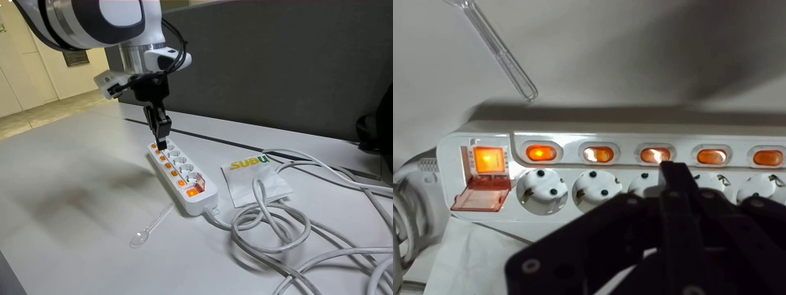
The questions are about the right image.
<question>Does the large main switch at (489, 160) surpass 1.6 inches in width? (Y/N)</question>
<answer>N</answer>
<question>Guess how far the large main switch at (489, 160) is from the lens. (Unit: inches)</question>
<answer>8.7 inches</answer>
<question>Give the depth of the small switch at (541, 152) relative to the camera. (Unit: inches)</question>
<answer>8.6 inches</answer>
